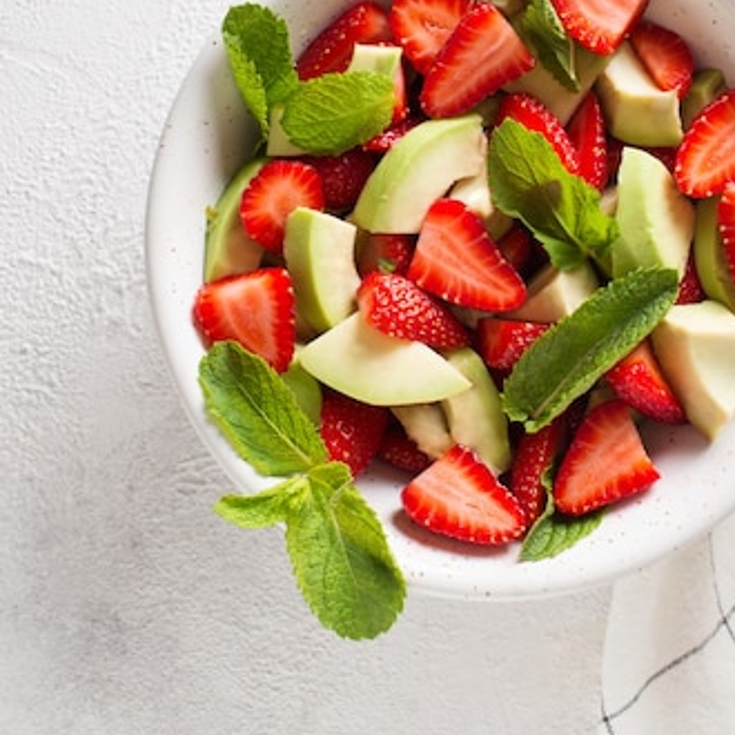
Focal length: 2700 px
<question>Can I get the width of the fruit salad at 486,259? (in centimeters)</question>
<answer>Approx. 16.2 cm</answer>
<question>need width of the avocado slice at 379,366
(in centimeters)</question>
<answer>Approx. 1.8 cm</answer>
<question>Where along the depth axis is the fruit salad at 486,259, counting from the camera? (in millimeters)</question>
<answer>Approx. 680 mm</answer>
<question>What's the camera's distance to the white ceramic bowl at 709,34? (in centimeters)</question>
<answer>Approx. 70.4 cm</answer>
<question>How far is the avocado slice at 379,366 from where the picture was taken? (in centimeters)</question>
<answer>Approx. 67.2 cm</answer>
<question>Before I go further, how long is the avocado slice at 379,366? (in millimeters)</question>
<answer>Approx. 43 mm</answer>
